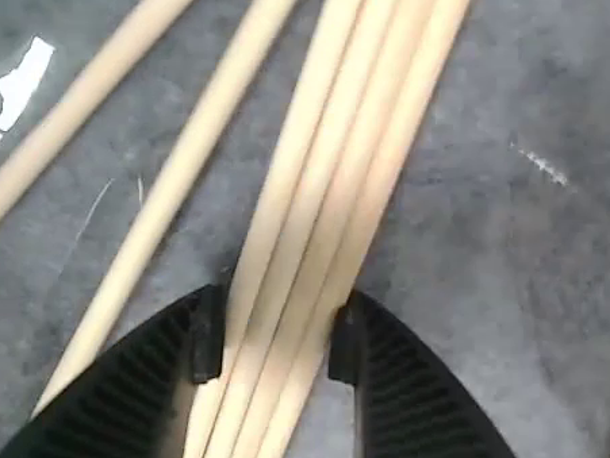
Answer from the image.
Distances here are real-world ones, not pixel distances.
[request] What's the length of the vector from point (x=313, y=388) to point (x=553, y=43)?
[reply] 3 inches
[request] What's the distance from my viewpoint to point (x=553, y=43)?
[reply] 4 inches
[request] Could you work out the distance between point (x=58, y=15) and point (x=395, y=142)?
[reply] 2 inches
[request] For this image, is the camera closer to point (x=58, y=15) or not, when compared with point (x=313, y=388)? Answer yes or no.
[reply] yes
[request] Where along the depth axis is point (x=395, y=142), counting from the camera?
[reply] 4 inches
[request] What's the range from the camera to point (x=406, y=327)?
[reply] 4 inches
